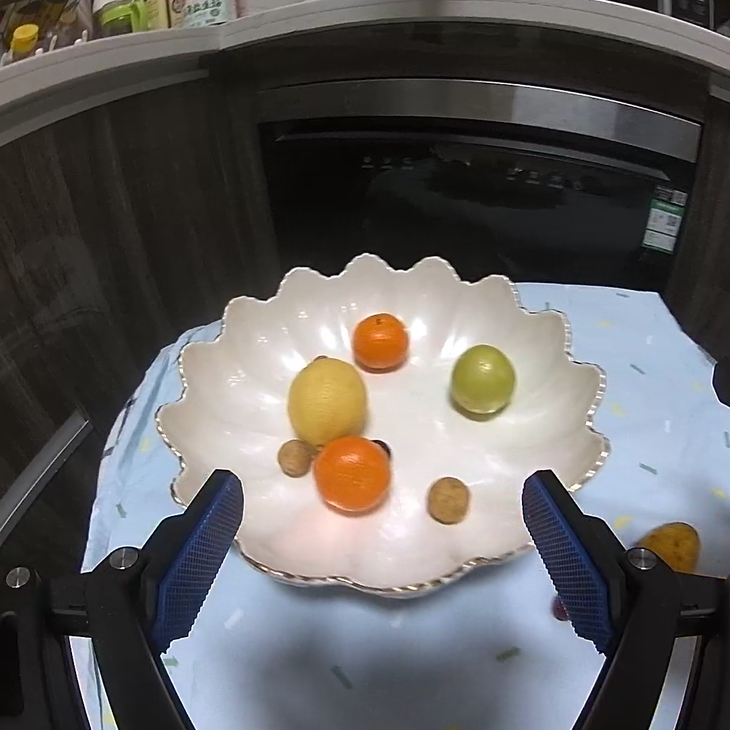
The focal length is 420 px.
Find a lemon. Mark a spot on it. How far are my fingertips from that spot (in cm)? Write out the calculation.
Where the fingertips would meet: at (381, 471), depth ≈ 13.1 cm
Lemon: at (326, 401), depth ≈ 25.3 cm
Forward = object depth − fingertip depth = 25.3 − 13.1 = 12.2 cm
Right of the fingertips ≈ -3.4 cm
Down from the fingertips ≈ -1.2 cm
Total distance = √(forward² + right² + down²) = √(12.2² + (-3.4)² + (-1.2)²) = 12.7 cm
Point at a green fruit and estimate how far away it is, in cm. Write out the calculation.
Pixel: (481, 378)
Edge pixels: (476, 418), (489, 345)
Apparent size = √((489 − 476)² + (418 − 345)²) = 74 px
Actual size ≈ 5.2 cm
Depth = focal length × actual size ÷ apparent size = 420 × 5.2 ÷ 74 = 29.5 cm
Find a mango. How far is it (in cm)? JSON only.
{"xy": [669, 545], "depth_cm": 17.9}
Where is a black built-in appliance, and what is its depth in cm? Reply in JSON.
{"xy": [474, 195], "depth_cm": 48.3}
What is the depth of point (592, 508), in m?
0.237
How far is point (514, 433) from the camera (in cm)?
27.9
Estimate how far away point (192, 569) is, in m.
0.076
